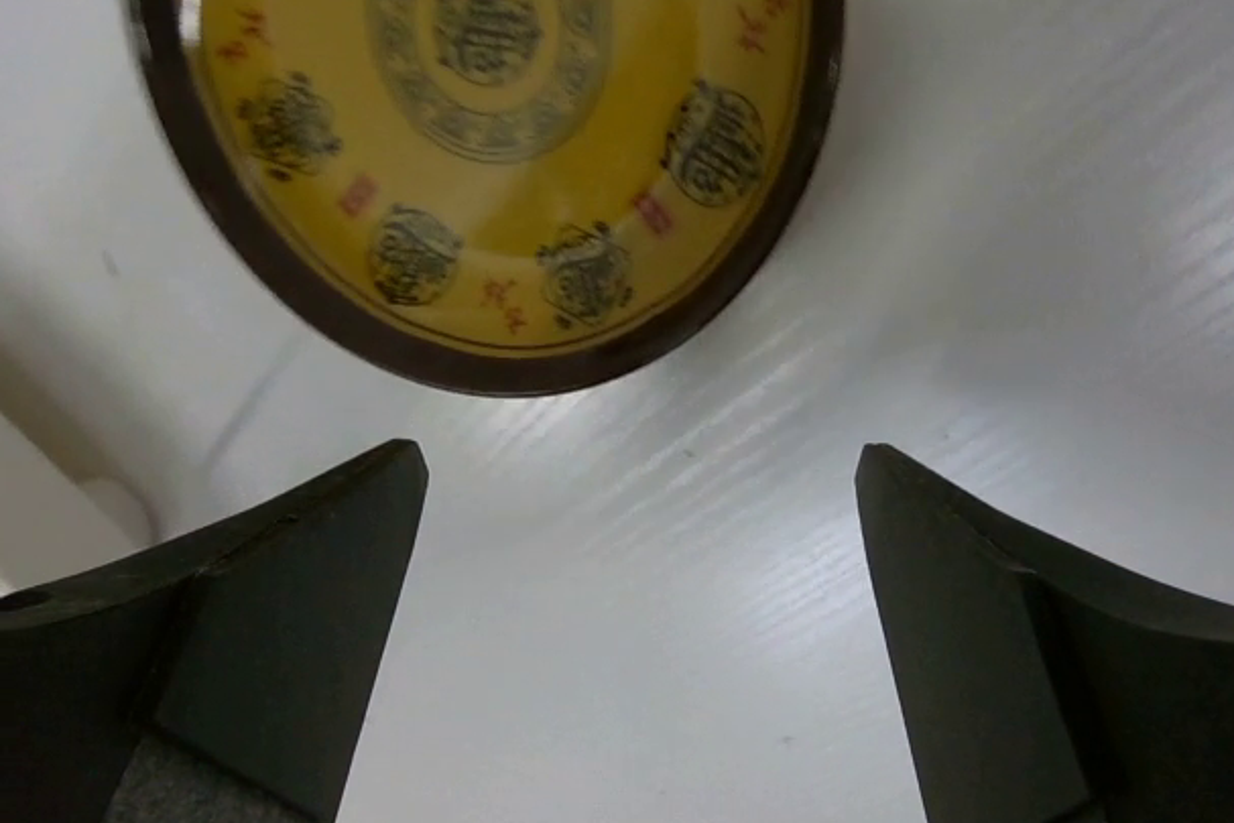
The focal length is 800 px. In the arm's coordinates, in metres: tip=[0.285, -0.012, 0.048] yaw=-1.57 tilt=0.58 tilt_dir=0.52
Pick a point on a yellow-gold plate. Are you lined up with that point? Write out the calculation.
Yellow-gold plate: pixel (488, 80)
Spot straight below the gripper: (694, 385)
Gap right in the image ≈ -0.045 m
Gap up in the image ≈ 0.066 m
Image right, in the arm's axes = (cos(yaw), sin(yaw)) = (cos(-1.57), sin(-1.57)) = (0.001, -1.000)
Image up, in the arm's axes = (-sin(yaw), cos(yaw)) = (1.000, 0.001)
Move = gap right * image right + gap up * image up = -0.045 * (0.001, -1.000) + 0.066 * (1.000, 0.001) = (0.066, 0.045) m
Goal = tip + move = (0.285, -0.012) + (0.066, 0.045) = (0.351, 0.033) m
Length of the move = sqrt(0.066^2 + 0.045^2) = 0.080 m
Lined up (within 0.02 m)? 0.080 >= 0.02, so no
